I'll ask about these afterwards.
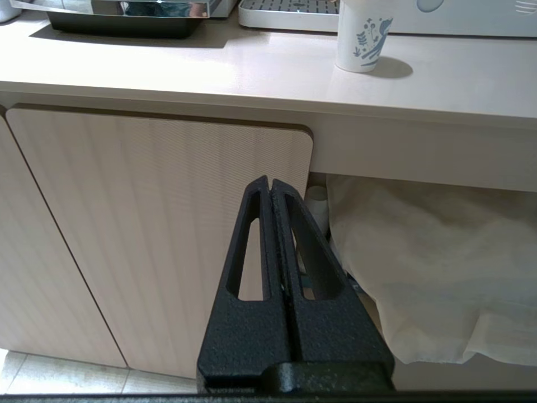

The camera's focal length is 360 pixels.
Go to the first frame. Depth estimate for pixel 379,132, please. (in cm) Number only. 44.1
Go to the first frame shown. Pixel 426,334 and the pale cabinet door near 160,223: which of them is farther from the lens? pixel 426,334
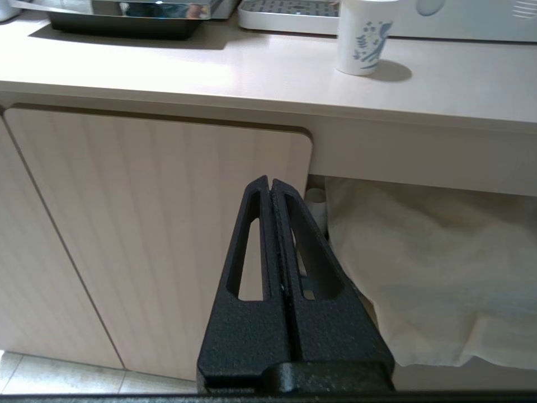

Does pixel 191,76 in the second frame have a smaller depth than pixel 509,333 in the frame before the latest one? yes
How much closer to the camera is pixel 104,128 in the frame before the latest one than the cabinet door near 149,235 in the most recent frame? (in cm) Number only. 13.4
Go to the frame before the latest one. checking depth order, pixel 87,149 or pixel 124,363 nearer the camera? pixel 87,149
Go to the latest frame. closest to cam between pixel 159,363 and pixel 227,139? pixel 227,139
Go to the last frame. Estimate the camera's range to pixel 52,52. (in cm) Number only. 48.7
